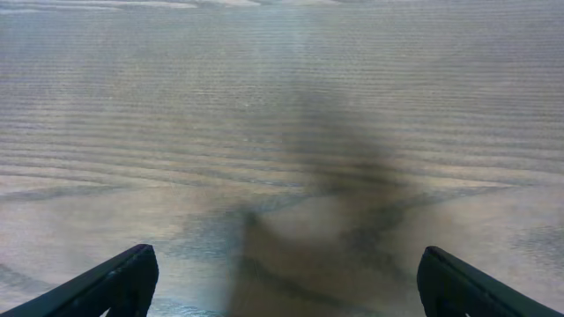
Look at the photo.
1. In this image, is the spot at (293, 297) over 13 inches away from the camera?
nope
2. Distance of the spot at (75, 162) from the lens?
8.1 inches
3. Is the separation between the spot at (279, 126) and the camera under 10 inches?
yep
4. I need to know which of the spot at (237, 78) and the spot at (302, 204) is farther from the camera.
the spot at (237, 78)
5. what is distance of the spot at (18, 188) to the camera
7.8 inches
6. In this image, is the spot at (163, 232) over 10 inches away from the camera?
nope
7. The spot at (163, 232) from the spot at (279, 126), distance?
4.2 inches
